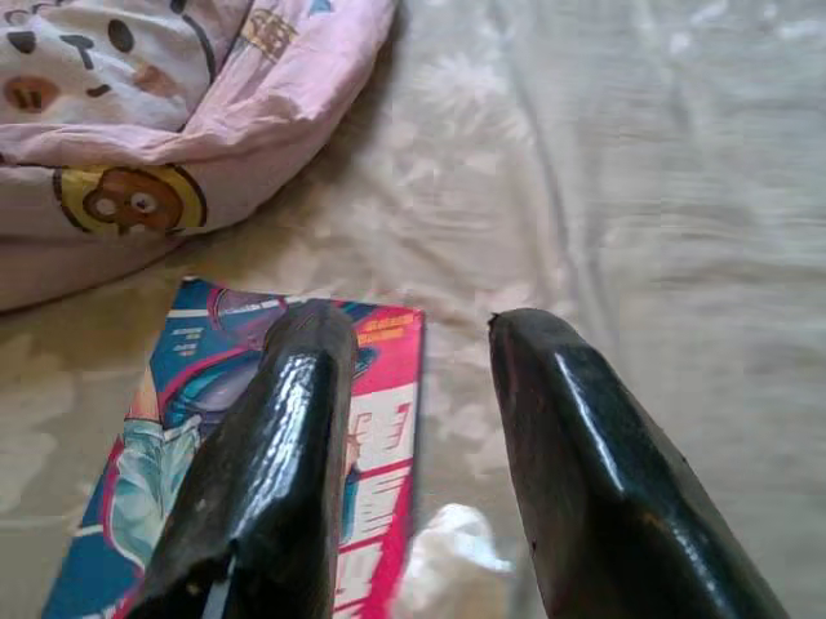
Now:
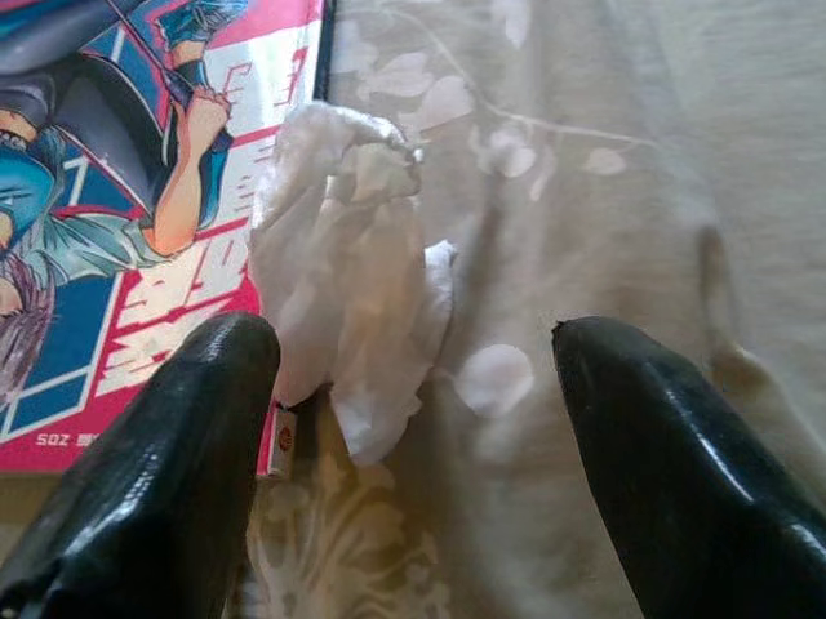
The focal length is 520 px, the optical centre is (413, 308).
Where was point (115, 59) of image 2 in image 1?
hidden
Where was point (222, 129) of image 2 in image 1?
[354, 465]
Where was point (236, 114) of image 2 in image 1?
[363, 453]
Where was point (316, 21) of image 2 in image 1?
[413, 383]
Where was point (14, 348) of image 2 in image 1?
out of view
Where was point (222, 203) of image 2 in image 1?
[355, 525]
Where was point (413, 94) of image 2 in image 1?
[474, 437]
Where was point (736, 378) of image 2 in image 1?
out of view
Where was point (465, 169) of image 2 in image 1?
[514, 502]
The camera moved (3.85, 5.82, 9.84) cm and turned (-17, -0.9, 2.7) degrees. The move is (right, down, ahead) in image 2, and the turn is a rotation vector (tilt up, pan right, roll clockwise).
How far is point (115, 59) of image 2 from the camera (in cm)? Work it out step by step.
Match in image 1: hidden, so can't triangulate
Depth ~ 17.6 cm
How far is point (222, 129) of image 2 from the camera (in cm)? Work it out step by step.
Match in image 1: (354, 465)
Lens distortion: small
With the camera's turn undone = (354, 465) rotated by (17, 0.9, -2.7) degrees = (368, 308)
Shift in y = 308 - 129 = 179 px
Pixels from centre = 308 - 308 = 0 px
Depth = (focal length * move down - pixels from centre * move ahead) / shift = (520 * 5.82 - 0 * 9.84) / 179 = (3026.4 - 0) / 179 = 3026.4 / 179 = 16.9 cm
